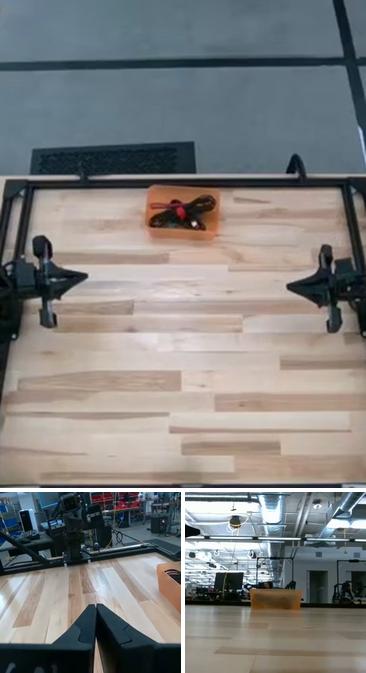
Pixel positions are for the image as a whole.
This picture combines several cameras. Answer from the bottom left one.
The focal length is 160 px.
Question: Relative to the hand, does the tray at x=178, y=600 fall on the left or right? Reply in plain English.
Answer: That's right.

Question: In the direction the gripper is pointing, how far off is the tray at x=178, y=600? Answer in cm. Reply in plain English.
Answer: About 20.9 centimeters.

